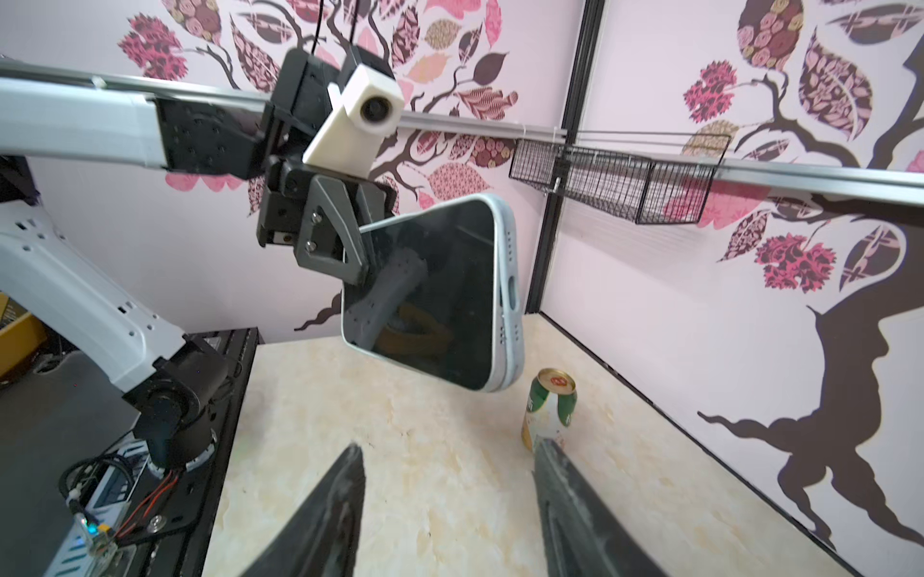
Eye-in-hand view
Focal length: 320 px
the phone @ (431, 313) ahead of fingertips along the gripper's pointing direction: 6 cm
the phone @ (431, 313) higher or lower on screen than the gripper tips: higher
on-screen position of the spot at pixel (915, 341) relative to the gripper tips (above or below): above
